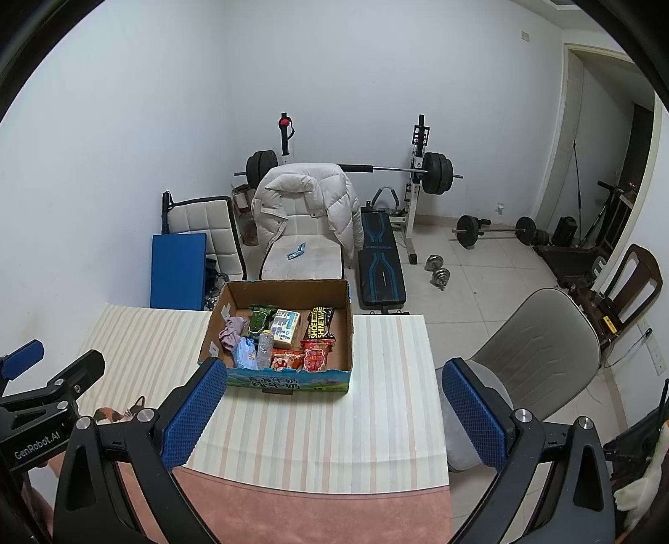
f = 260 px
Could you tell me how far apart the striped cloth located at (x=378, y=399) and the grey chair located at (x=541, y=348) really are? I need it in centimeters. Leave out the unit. 56.2
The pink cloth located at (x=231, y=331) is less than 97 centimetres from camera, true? yes
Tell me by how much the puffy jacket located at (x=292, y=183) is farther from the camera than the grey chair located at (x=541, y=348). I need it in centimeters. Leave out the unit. 70.9
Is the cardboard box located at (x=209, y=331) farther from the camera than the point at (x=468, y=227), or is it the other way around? point at (x=468, y=227)
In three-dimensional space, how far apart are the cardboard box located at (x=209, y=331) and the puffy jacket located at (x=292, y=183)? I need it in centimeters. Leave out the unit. 97.3
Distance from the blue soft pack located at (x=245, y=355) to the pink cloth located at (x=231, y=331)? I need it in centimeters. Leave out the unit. 9.2
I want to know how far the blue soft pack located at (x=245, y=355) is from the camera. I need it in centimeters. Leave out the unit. 52.3
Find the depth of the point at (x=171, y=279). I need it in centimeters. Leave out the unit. 105.3
